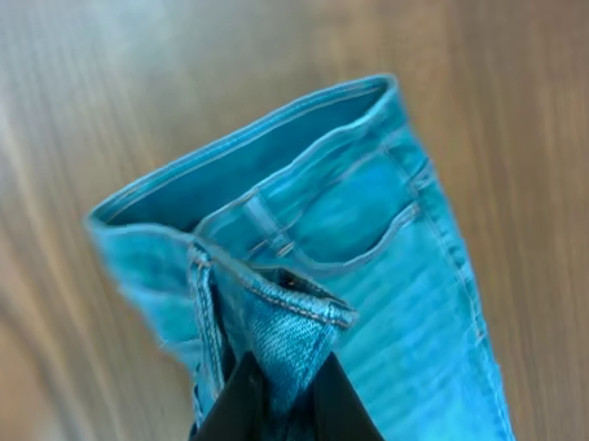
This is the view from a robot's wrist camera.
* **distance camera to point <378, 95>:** 29.3 cm
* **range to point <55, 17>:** 22.2 cm
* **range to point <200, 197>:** 26.6 cm
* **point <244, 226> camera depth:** 27.8 cm
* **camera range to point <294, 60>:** 26.8 cm
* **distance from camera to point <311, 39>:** 26.9 cm
